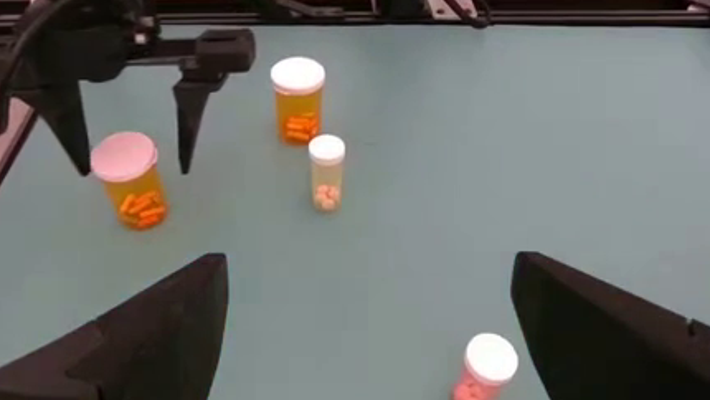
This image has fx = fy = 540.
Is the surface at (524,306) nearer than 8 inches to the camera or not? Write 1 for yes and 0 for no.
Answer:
1
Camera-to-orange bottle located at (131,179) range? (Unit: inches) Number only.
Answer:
14.3
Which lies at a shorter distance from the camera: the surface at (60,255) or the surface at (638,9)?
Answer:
surface at (60,255)
